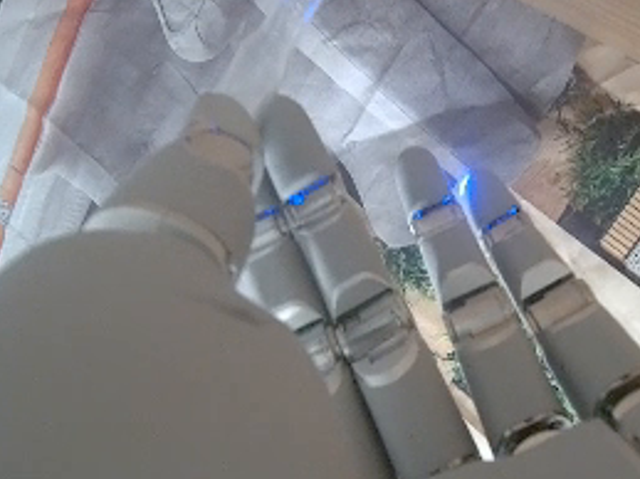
Which is closer: the spot at (502, 117), the spot at (58, 146)?
=> The spot at (502, 117)
Work out whether the spot at (3, 82) or the spot at (574, 33) is the more distant one.
=> The spot at (3, 82)
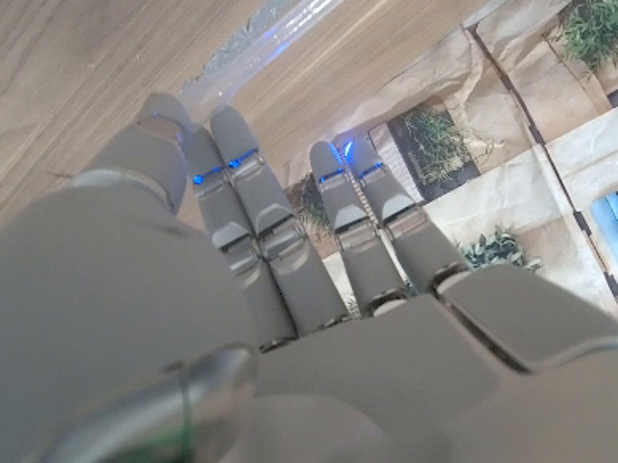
Which is closer: the spot at (35, 175), the spot at (615, 97)?
=> The spot at (35, 175)
Work out whether the spot at (440, 105) or the spot at (35, 89) is the more distant one.
=> The spot at (440, 105)
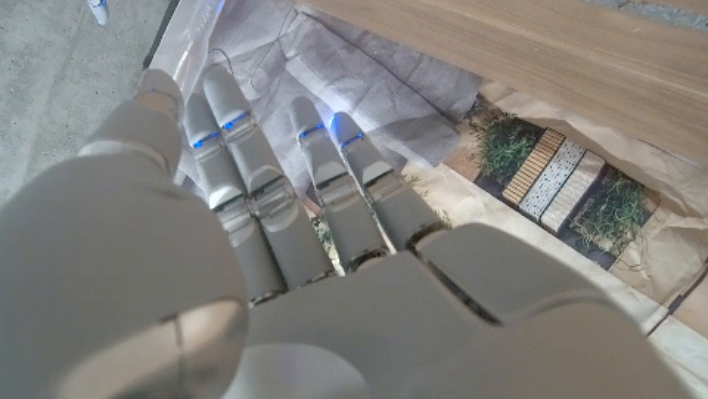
Which is closer: the spot at (280, 144), the spot at (562, 28)?
=> The spot at (562, 28)
